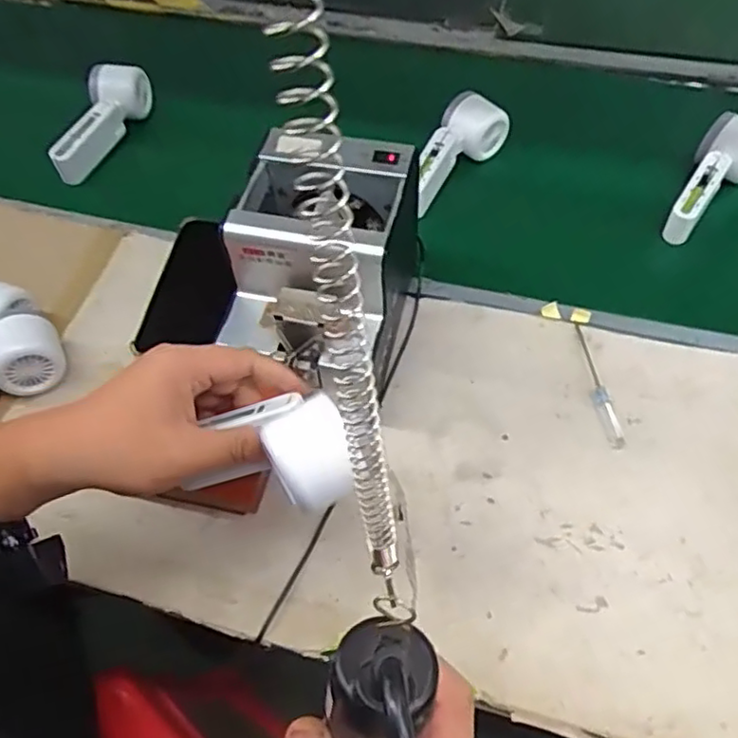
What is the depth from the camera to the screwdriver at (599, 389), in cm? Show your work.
Opposite edges: (574, 324), (622, 447)
Actual span across the view ≈ 11.3 cm
Span in pixels = √((622 − 574)² + (447 − 324)²) = 132 px
Focal length ≈ 650 px
Depth = focal length × actual span ÷ span in pixels = 650 × 11.3 ÷ 132 = 55.6 cm
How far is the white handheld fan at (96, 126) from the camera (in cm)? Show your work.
Opposite edges: (133, 65), (71, 185)
Actual span across the view ≈ 15.9 cm
Span in pixels = √((133 − 71)² + (185 − 65)²) = 135 px
Depth = focal length × actual span ÷ span in pixels = 650 × 15.9 ÷ 135 = 76.6 cm
